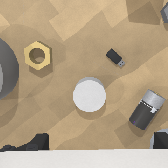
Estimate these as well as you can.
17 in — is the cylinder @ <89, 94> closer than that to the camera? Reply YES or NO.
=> YES.
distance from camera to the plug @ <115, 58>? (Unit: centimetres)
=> ~24.4 cm.
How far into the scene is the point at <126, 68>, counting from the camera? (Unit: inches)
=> ~10.0 in.
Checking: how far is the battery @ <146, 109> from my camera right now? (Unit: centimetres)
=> ~23.9 cm.
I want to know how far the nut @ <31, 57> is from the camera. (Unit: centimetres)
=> ~24.4 cm.
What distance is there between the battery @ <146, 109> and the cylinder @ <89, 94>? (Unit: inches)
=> ~3.0 in.
